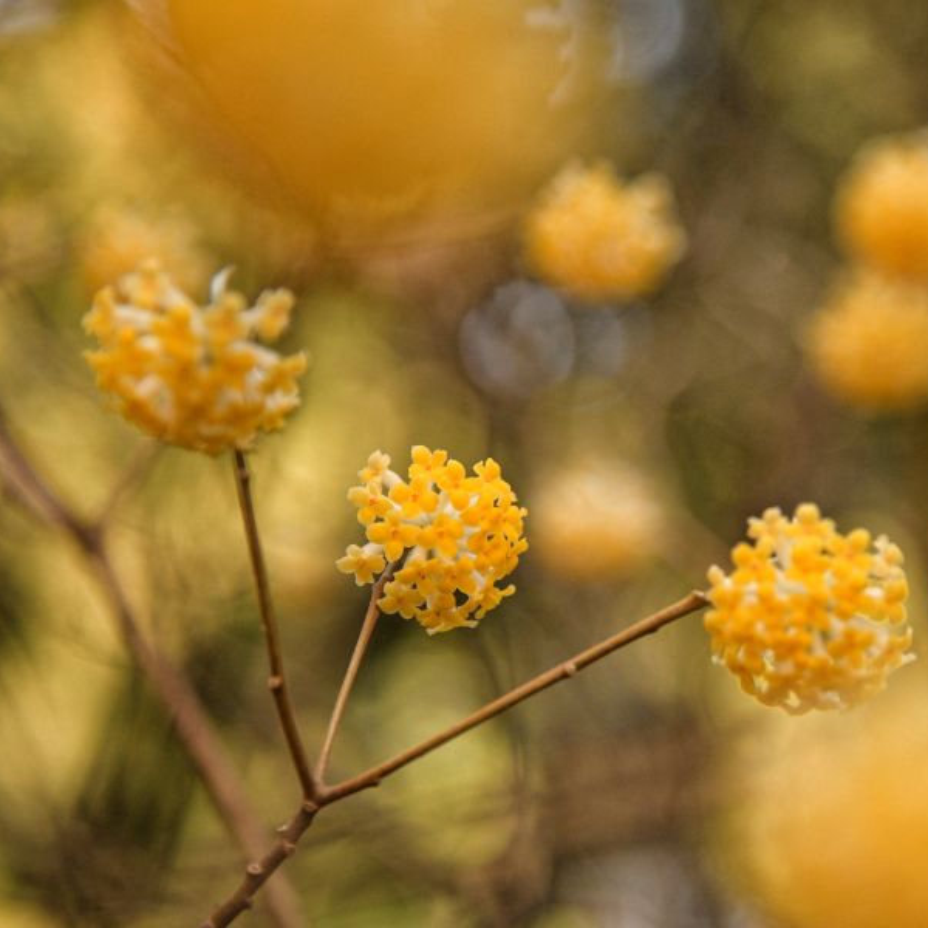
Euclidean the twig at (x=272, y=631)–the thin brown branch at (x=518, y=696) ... 4.8cm
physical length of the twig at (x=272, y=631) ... 6.8cm
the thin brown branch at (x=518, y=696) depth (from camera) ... 35.7cm
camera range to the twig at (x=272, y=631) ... 34.6cm
